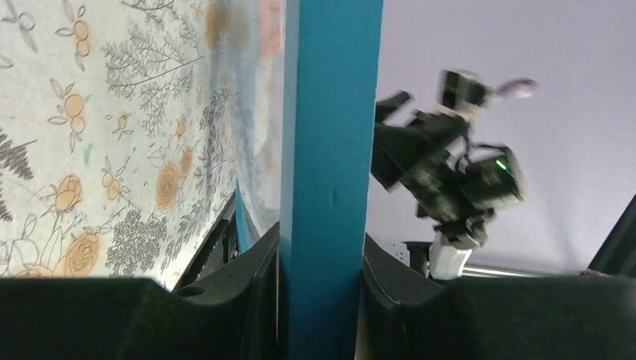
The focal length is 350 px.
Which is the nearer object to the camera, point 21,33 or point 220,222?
point 21,33

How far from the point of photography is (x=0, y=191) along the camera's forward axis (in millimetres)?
137

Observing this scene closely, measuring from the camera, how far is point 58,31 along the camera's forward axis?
0.510 feet

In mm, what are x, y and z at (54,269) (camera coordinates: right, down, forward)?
(-131, 44, 171)

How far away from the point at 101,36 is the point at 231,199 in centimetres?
35.7

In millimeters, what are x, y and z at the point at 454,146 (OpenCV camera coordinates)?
(133, -33, 335)

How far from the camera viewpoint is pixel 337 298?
9.1cm

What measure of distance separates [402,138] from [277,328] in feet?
0.858

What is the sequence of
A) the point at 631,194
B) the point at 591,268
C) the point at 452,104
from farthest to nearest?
the point at 591,268, the point at 631,194, the point at 452,104

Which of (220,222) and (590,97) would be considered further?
(590,97)

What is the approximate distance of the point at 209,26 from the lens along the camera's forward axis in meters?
0.338

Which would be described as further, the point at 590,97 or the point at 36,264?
the point at 590,97

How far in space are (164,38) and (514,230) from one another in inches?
37.75

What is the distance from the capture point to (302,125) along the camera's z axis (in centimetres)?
8.0

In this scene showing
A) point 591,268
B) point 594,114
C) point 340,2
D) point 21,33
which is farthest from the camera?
point 591,268

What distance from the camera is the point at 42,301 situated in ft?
0.106

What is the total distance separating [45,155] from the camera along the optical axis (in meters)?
0.157

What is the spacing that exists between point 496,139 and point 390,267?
85.3 cm

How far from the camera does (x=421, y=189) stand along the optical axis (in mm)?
404

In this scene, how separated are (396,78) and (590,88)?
0.436 m

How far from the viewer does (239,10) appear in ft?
1.227

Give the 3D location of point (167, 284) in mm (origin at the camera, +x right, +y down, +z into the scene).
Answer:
(-139, 96, 317)

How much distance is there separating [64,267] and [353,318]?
0.165 metres
